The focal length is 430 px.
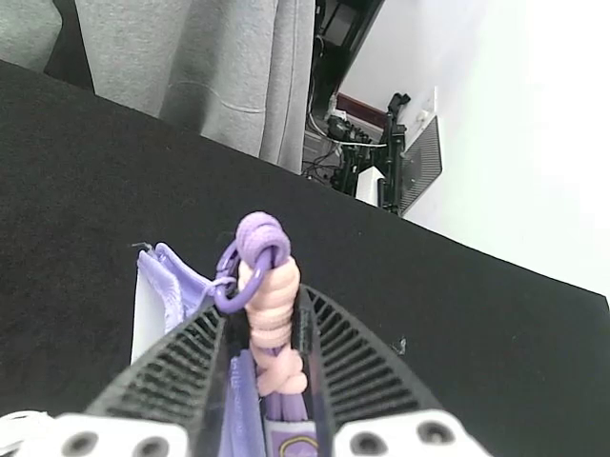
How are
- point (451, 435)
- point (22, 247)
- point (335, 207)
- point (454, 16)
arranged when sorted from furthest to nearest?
point (454, 16) > point (335, 207) > point (22, 247) > point (451, 435)

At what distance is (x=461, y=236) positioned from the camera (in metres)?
1.005

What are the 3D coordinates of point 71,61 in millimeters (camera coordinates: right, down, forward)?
(-344, -247, 656)

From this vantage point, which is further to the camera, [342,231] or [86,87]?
[86,87]

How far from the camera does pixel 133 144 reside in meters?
0.467

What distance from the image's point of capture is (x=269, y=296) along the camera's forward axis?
0.405 feet

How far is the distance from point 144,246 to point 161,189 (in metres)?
0.070

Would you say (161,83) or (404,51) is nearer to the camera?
(161,83)

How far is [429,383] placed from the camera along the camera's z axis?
412 mm

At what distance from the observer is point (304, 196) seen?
501mm

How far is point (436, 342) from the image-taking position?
0.440 metres

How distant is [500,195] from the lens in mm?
913

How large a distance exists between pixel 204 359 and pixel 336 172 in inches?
57.38

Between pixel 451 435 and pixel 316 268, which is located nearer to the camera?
pixel 451 435

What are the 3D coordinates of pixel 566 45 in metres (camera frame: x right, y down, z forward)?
(0.522, -0.351, 0.846)

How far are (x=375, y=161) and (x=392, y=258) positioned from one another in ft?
3.511

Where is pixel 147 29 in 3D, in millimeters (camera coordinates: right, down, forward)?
(-213, -273, 608)

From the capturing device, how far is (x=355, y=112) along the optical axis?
1.831 meters

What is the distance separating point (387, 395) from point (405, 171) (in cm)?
142.5

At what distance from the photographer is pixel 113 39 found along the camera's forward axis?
60.5cm

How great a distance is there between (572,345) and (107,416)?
55.3 cm

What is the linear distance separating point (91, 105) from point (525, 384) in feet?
1.803

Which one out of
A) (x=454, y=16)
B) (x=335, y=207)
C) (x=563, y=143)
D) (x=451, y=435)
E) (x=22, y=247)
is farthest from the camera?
(x=454, y=16)
